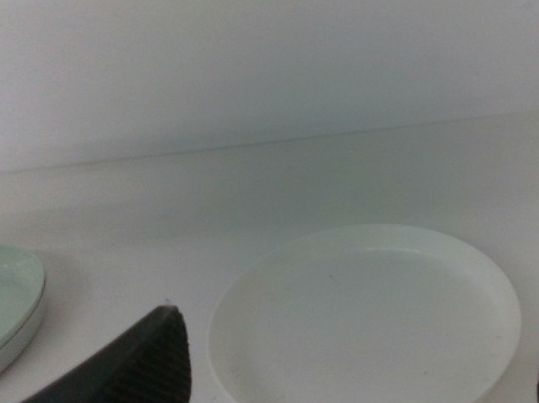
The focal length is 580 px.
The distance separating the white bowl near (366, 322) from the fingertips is 252 mm.
